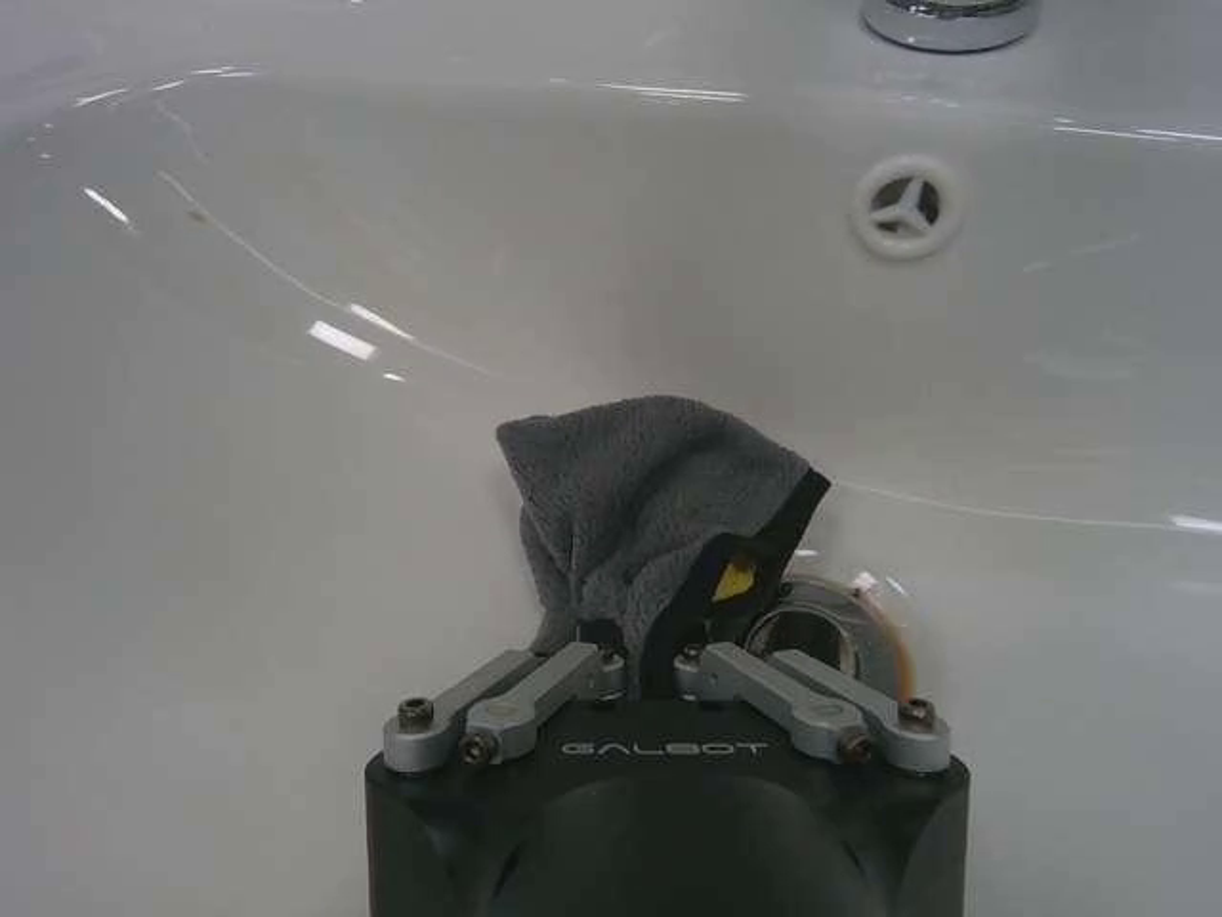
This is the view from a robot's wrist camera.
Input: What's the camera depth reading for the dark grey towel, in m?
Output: 0.205
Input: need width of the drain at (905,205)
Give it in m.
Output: 0.027
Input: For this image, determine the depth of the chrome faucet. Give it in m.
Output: 0.200
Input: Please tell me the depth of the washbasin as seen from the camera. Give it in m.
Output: 0.269
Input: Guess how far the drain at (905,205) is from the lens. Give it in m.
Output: 0.196
